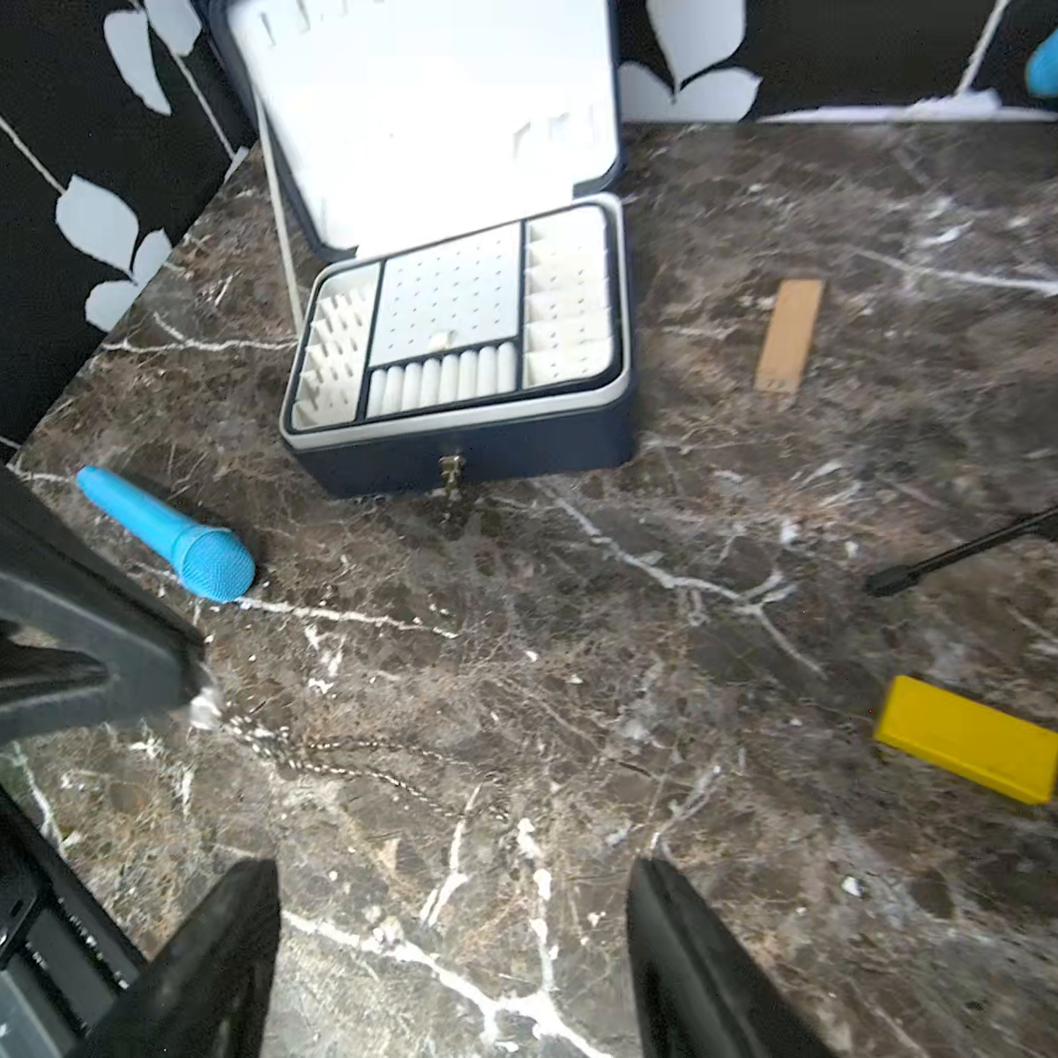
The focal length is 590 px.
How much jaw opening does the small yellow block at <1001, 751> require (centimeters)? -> Approximately 3.2 cm.
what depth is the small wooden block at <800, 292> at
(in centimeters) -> Estimated at 38.1 cm.
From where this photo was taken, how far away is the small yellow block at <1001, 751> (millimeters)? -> Estimated at 255 mm.
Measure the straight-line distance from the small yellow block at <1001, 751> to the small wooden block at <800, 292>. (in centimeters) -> approx 26.6 cm
